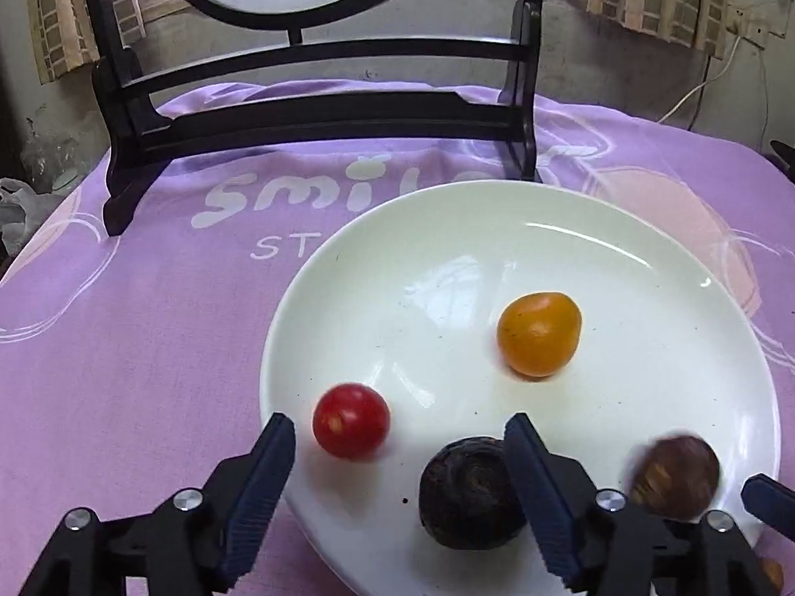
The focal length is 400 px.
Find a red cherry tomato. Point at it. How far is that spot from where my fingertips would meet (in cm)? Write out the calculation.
Where the fingertips would meet: at (397, 426), depth ≈ 13.1 cm
Red cherry tomato: at (350, 420), depth ≈ 14.1 cm
Forward = object depth - fingertip depth = 14.1 - 13.1 = 1.0 cm
Right of the fingertips ≈ -1.7 cm
Down from the fingertips ≈ 0.1 cm
Total distance = √(forward² + right² + down²) = √(1.0² + (-1.7)² + 0.1²) = 2.0 cm
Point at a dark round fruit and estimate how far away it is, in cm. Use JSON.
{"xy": [469, 491], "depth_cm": 12.8}
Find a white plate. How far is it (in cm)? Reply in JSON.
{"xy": [632, 258], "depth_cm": 22.2}
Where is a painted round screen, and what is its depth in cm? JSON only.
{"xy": [313, 108], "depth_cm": 28.7}
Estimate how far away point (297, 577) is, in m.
0.13
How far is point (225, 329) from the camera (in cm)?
20.7
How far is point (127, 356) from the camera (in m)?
0.20
